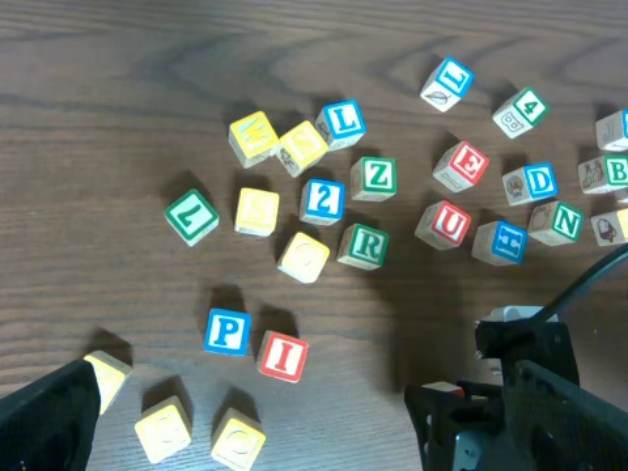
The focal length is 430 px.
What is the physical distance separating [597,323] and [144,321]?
416mm

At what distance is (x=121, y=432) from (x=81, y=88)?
0.273m

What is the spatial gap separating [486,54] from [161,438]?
454mm

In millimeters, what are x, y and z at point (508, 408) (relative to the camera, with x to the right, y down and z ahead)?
(42, 38, 93)

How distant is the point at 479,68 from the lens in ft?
1.419

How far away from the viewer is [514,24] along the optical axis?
0.452 m

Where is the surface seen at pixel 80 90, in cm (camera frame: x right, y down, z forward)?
(-19.2, -11.8, 33.9)

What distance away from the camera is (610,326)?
1.380ft

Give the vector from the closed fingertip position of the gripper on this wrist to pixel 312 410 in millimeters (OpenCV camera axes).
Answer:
(3, 107, 248)

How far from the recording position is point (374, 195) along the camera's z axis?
359 mm

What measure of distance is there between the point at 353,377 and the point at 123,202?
0.236 meters

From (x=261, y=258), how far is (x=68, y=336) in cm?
15.7

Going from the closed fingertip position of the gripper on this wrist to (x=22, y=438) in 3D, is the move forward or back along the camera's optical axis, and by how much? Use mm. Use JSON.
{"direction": "back", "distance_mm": 24}

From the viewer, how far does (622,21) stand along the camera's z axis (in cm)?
48.8

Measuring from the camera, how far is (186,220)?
313 mm

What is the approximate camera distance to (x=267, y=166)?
14.38 inches

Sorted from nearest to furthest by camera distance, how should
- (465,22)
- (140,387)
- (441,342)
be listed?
1. (140,387)
2. (441,342)
3. (465,22)

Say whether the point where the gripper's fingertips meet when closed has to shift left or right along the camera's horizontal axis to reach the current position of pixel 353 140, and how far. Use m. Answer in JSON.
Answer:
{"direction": "right", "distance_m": 0.038}

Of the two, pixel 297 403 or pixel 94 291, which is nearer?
pixel 94 291

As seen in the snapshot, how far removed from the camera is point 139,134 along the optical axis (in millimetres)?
344

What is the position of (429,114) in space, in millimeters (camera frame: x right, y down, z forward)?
(110, -116, 411)

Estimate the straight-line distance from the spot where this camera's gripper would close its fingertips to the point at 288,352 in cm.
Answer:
22.7

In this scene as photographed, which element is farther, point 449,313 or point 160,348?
point 449,313

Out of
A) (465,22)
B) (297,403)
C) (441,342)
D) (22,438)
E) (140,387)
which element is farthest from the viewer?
(465,22)

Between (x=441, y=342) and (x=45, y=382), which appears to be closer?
(x=45, y=382)

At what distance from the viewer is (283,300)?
35.1cm

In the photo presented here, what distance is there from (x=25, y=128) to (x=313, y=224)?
24.3 centimetres
